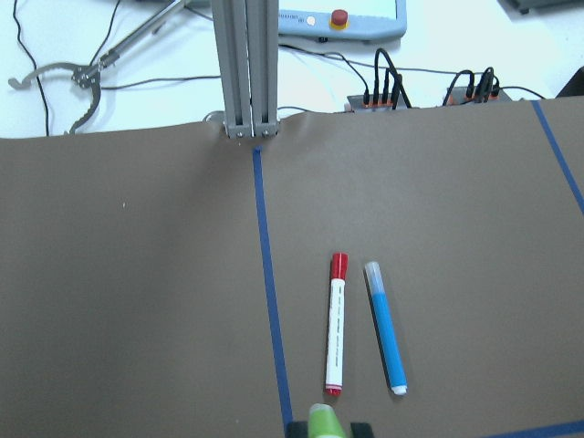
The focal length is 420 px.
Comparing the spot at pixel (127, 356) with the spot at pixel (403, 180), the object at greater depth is the spot at pixel (403, 180).
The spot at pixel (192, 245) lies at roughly 47.9 centimeters from the camera.
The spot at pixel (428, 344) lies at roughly 43.9 centimeters from the camera.
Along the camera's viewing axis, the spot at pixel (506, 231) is 50.4 centimeters out.
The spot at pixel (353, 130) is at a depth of 56.3 centimeters.
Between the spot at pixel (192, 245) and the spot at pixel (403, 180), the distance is 27.1 centimeters.
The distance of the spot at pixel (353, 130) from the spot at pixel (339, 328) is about 26.8 centimeters.
